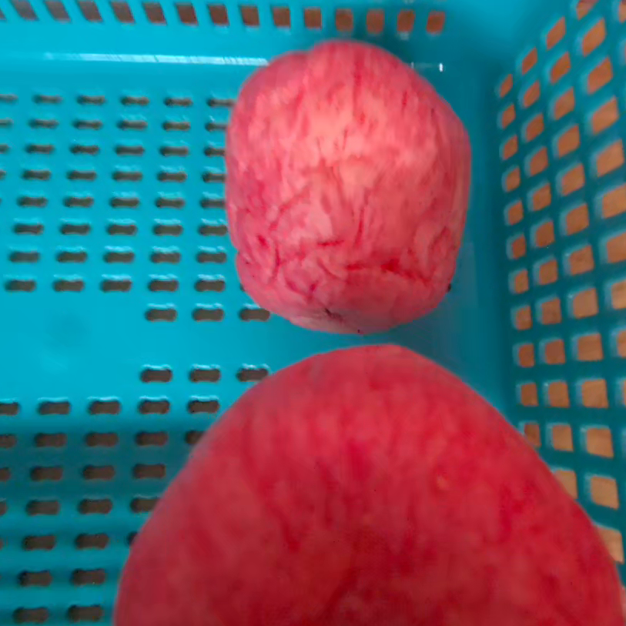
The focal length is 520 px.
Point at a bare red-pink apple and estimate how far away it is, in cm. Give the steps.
Location: (369, 580)
Endpoints: (134, 542), (601, 542)
Size in pixels = 601 - 134 = 467 px
Real size: about 5.7 cm
Depth = focal length * real size / size in pixels = 520 * 5.7 / 467 = 6.3 cm
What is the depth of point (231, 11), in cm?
17.3
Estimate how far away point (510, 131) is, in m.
0.176
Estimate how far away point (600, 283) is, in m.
0.128
